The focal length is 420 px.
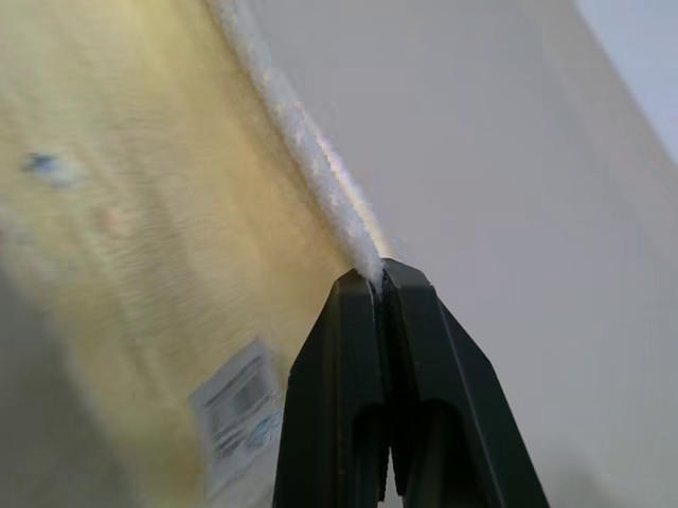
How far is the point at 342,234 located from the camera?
0.310ft

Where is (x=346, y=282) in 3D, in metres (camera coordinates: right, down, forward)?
(0.003, 0.006, 0.087)

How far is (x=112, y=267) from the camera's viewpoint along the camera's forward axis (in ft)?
0.399

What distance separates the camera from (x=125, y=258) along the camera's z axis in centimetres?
12.3

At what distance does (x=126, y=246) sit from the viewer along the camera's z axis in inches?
4.88

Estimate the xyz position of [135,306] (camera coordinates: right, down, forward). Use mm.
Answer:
(-58, 15, 120)

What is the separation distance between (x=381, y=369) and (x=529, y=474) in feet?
0.081

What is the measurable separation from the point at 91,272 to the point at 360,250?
8.2 centimetres

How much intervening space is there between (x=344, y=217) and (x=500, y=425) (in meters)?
0.052

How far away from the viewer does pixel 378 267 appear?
89mm

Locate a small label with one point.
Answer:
(238, 409)

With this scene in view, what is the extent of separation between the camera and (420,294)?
76mm

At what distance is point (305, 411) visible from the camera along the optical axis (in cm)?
6.1

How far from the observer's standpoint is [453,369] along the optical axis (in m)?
0.064
